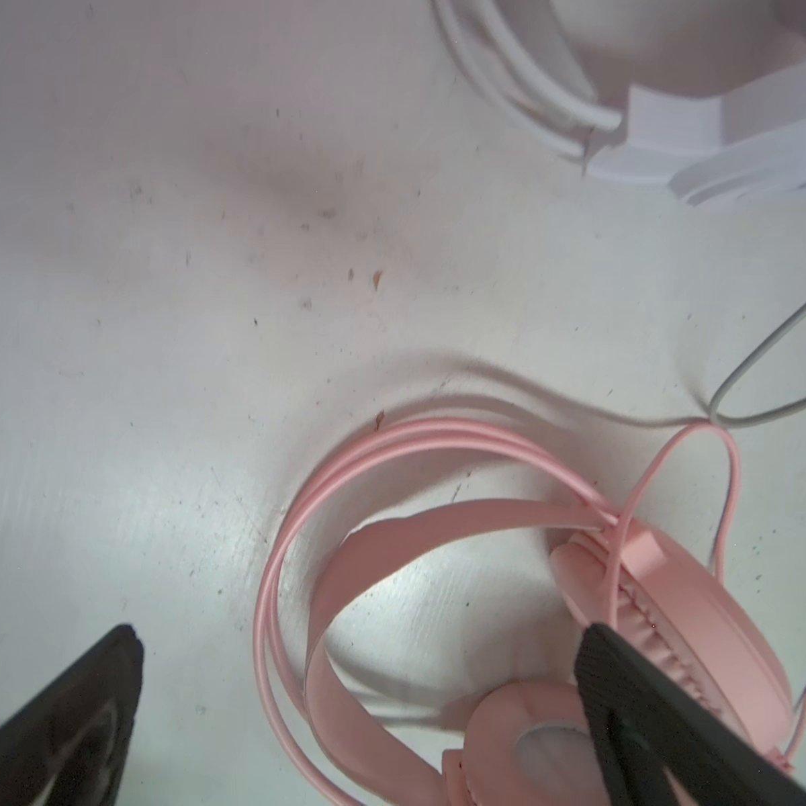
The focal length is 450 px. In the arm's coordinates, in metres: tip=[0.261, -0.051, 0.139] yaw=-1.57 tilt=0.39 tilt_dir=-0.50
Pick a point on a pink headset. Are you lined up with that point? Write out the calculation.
Pink headset: at (631, 580)
Where the gripper would land: (302, 472)
Gap right in the image ≈ 0.128 m
Gap up in the image ≈ -0.031 m
Image right, in the arm's axes = (cos(yaw), sin(yaw)) = (cos(-1.57), sin(-1.57)) = (0.001, -1.000)
Image up, in the arm's axes = (-sin(yaw), cos(yaw)) = (1.000, 0.001)
Move = gap right · image right + gap up · image up = 0.128 · (0.001, -1.000) + (-0.031) · (1.000, 0.001) = (-0.031, -0.128) m
New position = tip + move = (0.261, -0.051) + (-0.031, -0.128) = (0.230, -0.179) m
Length of the move = √((-0.031)² + (-0.128)²) = 0.132 m
Lined up (within 0.02 m)? 0.132 ≥ 0.02, so no
